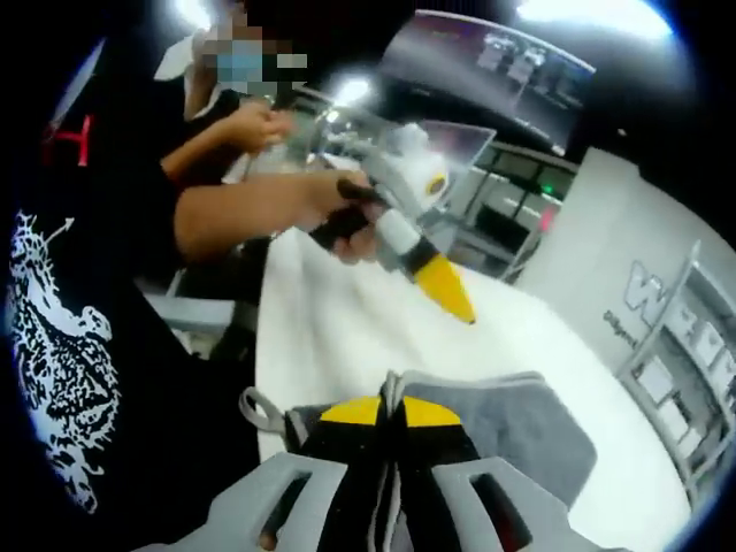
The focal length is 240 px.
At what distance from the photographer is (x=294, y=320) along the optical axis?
22.2 cm

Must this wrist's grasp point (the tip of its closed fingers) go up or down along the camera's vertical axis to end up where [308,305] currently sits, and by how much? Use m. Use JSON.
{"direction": "up", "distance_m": 0.034}

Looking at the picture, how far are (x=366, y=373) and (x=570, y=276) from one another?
283.8 centimetres

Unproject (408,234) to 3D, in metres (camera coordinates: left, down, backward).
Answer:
(-0.021, -0.041, -0.191)

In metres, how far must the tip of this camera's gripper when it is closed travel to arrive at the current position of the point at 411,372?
0.108

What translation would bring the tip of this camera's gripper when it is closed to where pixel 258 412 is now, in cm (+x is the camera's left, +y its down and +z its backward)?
(9.5, 3.1, -0.6)

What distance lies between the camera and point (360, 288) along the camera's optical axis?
0.332 meters

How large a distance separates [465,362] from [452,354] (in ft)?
0.066

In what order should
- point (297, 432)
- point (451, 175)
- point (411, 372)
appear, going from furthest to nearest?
point (451, 175) > point (411, 372) > point (297, 432)

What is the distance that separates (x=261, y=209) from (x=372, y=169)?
123mm

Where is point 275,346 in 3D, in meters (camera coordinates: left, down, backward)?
(0.088, 0.051, -0.185)

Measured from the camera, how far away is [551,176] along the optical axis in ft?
9.085

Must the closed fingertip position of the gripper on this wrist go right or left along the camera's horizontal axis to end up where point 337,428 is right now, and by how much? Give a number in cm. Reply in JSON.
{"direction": "left", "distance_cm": 2.8}

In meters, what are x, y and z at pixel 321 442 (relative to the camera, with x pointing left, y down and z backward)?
(0.020, 0.052, -0.068)

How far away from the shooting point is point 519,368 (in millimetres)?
337

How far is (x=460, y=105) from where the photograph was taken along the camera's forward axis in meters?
0.506

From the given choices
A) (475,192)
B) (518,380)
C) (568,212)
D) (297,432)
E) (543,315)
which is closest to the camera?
(297,432)

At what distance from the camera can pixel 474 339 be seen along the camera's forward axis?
13.95 inches

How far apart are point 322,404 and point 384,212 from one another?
15.7 cm

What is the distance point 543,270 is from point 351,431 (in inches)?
118.02

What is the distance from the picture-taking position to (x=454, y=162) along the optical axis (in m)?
0.536

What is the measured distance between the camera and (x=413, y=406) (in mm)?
103

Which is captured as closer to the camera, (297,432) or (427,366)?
(297,432)

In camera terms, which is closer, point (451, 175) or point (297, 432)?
point (297, 432)

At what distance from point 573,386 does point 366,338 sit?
47.0cm

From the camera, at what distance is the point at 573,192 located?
2012 millimetres

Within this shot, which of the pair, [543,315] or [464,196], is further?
[464,196]
